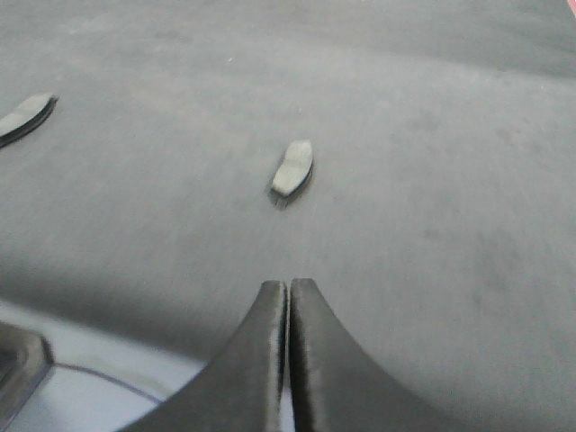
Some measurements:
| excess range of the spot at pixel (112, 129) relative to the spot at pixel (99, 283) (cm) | 15.9 |
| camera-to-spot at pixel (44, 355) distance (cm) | 36.7 |
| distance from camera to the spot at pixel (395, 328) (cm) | 37.3 |
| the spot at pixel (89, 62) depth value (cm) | 67.7 |
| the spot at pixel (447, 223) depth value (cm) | 46.4 |
